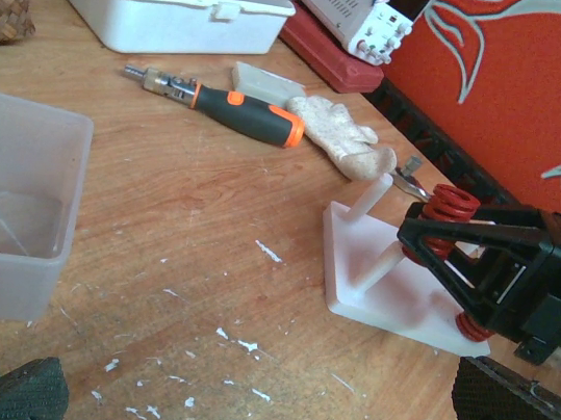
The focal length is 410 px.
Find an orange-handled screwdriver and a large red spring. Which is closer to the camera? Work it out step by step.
Orange-handled screwdriver: at (254, 117), depth ≈ 40.8 cm
Large red spring: at (451, 204), depth ≈ 25.9 cm
Comparison: 25.9 < 40.8
Closer to the camera: large red spring
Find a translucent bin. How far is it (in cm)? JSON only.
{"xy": [2, 159], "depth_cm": 24.9}
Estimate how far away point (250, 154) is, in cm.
41.4
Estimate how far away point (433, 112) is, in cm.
66.4
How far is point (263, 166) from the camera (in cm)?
41.1
